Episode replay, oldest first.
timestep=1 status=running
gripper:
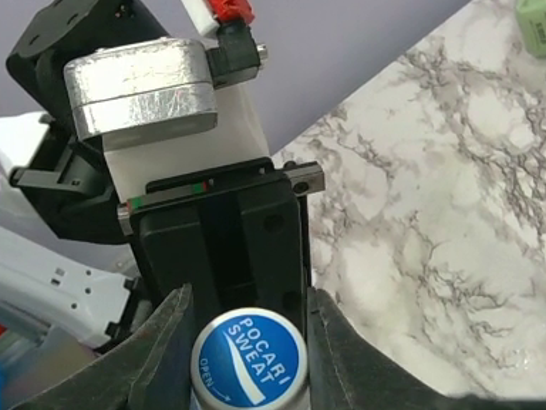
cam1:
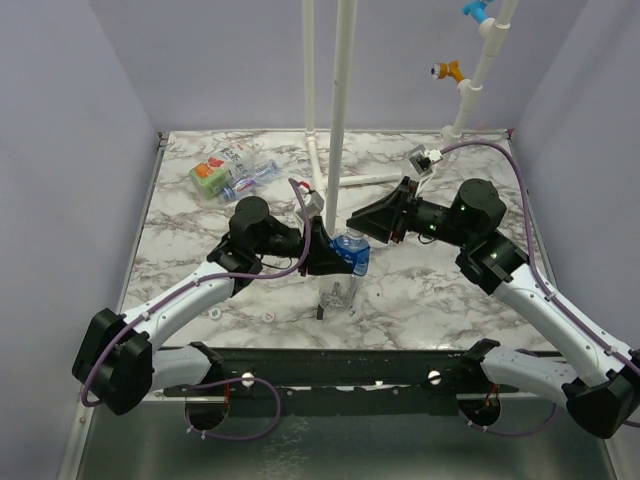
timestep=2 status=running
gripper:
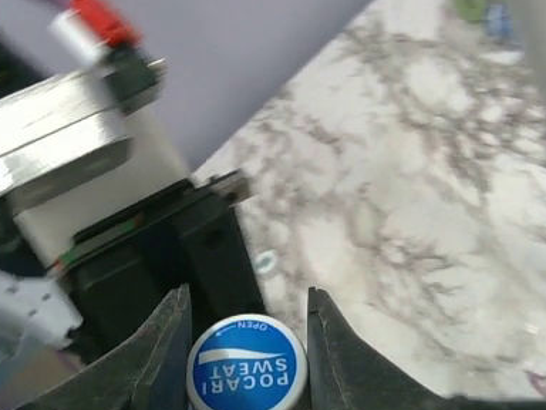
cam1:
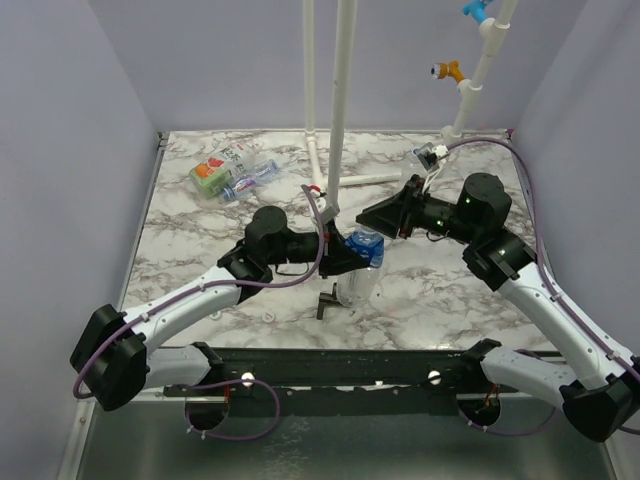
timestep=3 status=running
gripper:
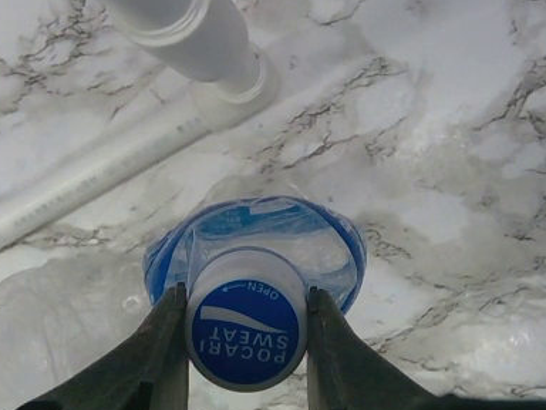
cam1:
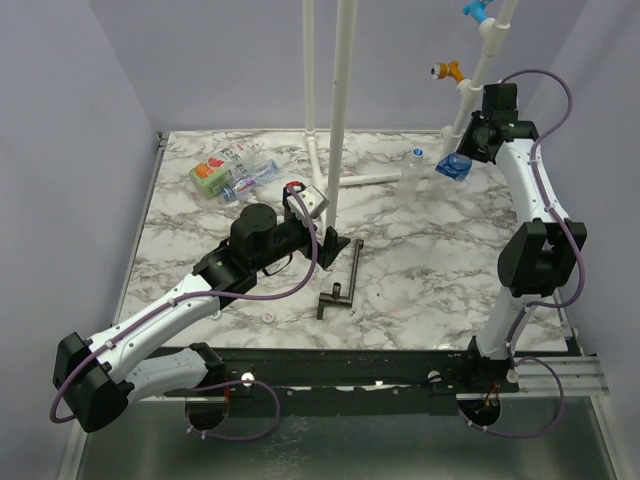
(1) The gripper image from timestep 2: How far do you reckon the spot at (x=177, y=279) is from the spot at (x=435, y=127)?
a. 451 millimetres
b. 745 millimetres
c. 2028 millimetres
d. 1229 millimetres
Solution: a
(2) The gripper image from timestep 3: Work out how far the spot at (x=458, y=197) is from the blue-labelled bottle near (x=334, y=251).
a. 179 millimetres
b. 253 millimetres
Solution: a
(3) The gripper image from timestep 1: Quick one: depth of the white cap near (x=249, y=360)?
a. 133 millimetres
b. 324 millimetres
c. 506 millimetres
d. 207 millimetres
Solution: a
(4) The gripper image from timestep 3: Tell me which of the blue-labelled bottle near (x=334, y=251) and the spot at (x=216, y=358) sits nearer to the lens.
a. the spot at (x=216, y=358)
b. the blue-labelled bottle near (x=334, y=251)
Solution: a
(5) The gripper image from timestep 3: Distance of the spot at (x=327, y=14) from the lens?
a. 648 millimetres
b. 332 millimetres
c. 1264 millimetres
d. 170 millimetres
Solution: b
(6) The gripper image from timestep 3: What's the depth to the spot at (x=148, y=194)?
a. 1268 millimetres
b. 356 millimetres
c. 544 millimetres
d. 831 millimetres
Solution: b
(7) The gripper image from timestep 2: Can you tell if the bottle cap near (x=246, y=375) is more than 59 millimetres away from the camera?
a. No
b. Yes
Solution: b
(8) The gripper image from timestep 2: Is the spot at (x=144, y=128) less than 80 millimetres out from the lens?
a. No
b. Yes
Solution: a
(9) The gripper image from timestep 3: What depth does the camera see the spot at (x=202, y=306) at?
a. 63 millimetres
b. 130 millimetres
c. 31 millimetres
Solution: b
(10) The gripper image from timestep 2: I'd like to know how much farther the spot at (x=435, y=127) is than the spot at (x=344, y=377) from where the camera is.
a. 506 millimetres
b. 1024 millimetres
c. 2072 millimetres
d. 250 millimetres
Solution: a
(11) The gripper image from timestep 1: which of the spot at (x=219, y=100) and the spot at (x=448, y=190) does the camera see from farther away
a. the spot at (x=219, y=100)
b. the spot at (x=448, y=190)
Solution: b
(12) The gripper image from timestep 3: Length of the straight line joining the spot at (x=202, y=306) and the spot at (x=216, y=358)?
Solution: 12 millimetres
